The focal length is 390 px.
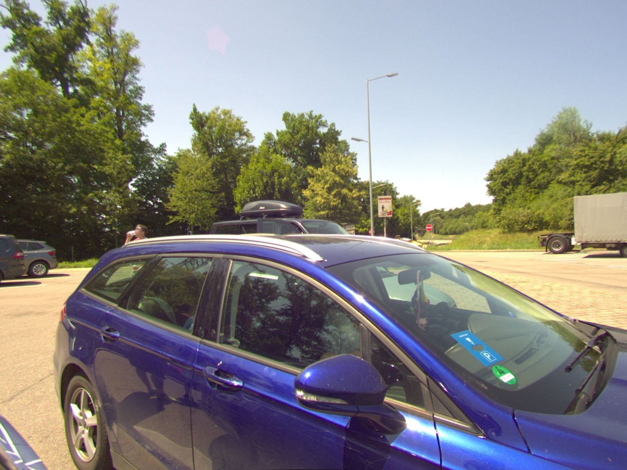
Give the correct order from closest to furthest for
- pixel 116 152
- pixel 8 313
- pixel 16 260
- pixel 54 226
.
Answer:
pixel 8 313
pixel 16 260
pixel 54 226
pixel 116 152

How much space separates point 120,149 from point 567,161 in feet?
137

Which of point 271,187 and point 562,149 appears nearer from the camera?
point 271,187

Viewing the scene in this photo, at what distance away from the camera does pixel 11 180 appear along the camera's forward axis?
78.6 ft

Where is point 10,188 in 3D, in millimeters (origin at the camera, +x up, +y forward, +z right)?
(2734, 23648, -18410)

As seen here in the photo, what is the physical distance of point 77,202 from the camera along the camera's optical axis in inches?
980

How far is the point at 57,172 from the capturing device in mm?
24584

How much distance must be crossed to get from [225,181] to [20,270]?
4236cm

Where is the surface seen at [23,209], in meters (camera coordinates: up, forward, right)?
(1.73, 26.88, -20.01)

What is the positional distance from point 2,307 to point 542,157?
56.0m

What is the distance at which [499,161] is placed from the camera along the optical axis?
165ft

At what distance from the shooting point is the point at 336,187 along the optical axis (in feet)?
80.0

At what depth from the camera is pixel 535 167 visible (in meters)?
45.0

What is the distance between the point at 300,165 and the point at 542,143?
39310 millimetres

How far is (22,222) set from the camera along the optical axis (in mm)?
25854

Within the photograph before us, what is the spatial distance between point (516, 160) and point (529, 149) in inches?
198

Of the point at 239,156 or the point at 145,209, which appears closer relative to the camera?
the point at 145,209

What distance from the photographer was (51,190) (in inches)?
1064

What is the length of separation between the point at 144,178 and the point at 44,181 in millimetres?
12334

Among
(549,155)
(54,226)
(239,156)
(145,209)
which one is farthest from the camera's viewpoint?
(239,156)

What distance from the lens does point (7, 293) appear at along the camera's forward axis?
1138cm

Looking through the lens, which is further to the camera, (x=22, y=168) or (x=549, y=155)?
(x=549, y=155)

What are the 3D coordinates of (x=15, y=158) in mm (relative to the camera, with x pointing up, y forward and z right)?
(4273, 22280, -17085)
